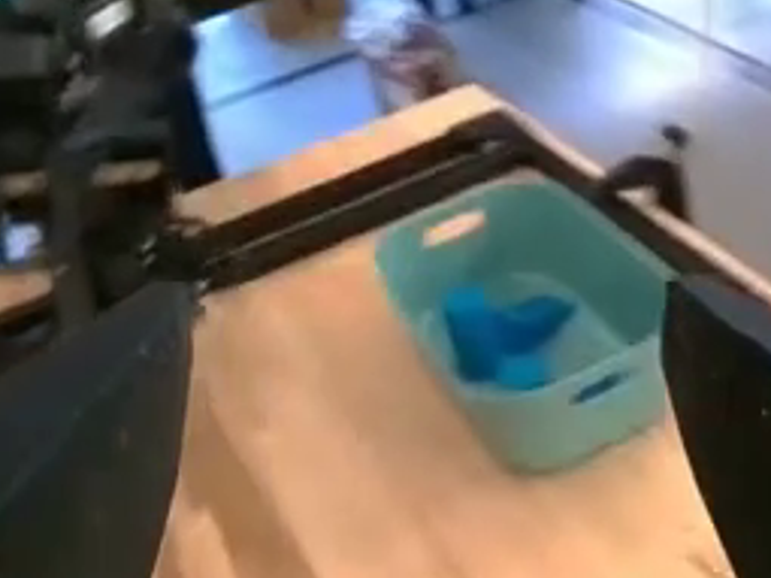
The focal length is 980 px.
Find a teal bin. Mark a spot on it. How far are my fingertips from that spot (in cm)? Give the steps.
Where the fingertips would meet: pixel (441, 317), depth ~ 10.9 cm
Teal bin: pixel (518, 240), depth ~ 73.5 cm
Ahead = object depth - fingertip depth = 73.5 - 10.9 = 62.6 cm
Right of the fingertips ~ 11.8 cm
Down from the fingertips ~ 4.9 cm
Distance = sqrt(ahead**2 + right**2 + down**2) = sqrt(62.6**2 + 11.8**2 + 4.9**2) = 63.9 cm
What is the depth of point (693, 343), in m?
0.099
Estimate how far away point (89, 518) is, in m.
0.076
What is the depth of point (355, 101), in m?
3.029
